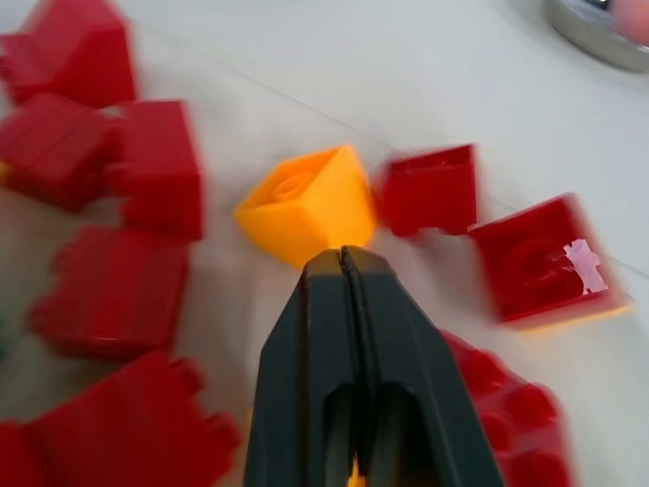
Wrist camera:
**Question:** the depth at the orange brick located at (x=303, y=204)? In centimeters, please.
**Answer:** The orange brick located at (x=303, y=204) sits about 11.9cm away.

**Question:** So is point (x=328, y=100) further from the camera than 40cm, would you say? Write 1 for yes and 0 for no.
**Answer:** 0

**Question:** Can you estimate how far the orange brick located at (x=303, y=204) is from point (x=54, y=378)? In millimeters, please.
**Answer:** About 82mm, straight-line.

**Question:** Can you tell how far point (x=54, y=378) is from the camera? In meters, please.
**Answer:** 0.105m.

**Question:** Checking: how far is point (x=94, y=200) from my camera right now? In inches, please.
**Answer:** Its depth is about 5.3in.

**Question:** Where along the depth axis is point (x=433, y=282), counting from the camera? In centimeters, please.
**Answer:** Looks like 15.6cm.

